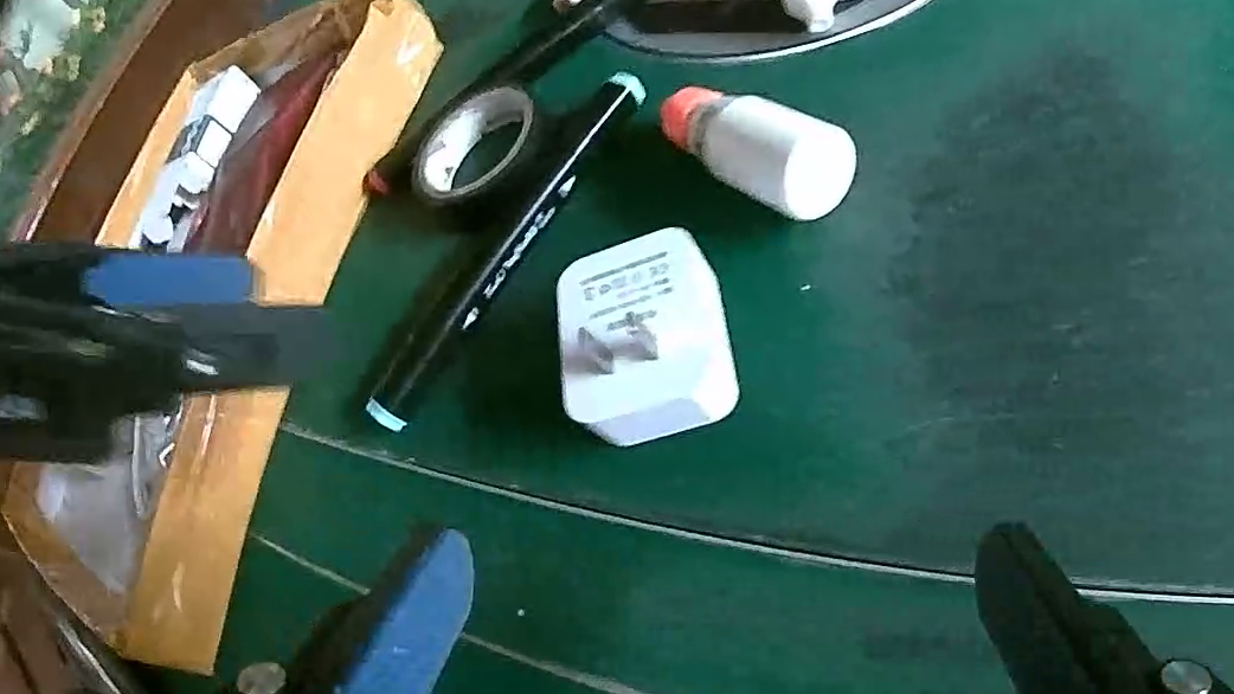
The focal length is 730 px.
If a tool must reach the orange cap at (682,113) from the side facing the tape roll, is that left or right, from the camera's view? left
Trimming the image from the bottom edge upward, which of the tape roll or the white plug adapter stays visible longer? the tape roll
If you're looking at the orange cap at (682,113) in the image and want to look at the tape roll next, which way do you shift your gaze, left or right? left
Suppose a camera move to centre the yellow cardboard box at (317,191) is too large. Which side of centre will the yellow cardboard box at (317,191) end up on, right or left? right
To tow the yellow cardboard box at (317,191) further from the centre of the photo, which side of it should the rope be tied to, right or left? left
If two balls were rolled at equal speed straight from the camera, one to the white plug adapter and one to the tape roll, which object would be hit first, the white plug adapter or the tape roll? the white plug adapter
